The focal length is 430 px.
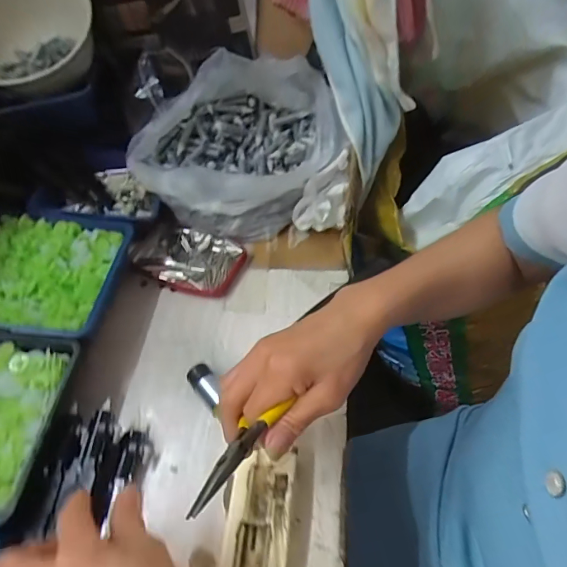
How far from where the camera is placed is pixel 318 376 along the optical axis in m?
0.263

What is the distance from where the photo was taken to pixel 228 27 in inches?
22.22

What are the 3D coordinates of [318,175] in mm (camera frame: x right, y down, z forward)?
(38, -117, 469)

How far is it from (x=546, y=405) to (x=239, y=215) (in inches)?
13.28

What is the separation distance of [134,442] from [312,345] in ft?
0.617

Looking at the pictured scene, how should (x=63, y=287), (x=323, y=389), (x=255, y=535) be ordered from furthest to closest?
1. (x=63, y=287)
2. (x=255, y=535)
3. (x=323, y=389)

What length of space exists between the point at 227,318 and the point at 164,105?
27.9 centimetres

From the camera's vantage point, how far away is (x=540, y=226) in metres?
0.301

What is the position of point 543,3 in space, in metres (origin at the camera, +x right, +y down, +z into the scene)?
(0.328, -0.353, 0.544)

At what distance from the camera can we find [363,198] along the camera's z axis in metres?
0.496

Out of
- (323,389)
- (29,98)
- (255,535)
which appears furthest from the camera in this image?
(29,98)

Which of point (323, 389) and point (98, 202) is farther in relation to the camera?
point (98, 202)

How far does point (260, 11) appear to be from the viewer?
20.46 inches

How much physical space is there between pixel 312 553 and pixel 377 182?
15.17 inches

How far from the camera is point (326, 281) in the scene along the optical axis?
46.4cm

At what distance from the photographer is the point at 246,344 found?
1.407ft

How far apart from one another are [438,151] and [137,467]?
711 mm

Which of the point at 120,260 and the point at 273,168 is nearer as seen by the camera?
the point at 120,260

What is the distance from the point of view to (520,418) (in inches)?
9.75

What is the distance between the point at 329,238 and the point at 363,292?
0.195 meters

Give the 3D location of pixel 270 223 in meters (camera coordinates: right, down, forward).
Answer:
(-0.015, -0.069, 0.498)

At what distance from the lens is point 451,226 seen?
49.8 cm

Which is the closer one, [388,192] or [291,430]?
[291,430]
